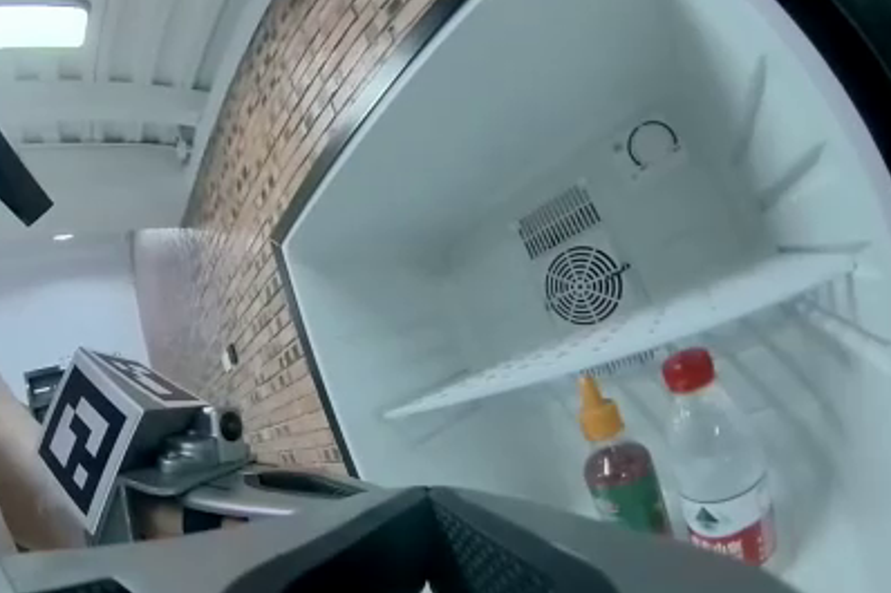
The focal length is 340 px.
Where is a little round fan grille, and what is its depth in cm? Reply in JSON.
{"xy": [583, 278], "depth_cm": 32.0}
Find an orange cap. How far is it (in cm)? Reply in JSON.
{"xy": [598, 412], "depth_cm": 23.0}
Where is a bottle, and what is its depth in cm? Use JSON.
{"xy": [623, 484], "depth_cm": 21.6}
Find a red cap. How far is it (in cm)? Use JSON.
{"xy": [688, 370], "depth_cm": 17.1}
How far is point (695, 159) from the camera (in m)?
0.237
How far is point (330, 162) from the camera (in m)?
0.246
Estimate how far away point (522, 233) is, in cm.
36.9
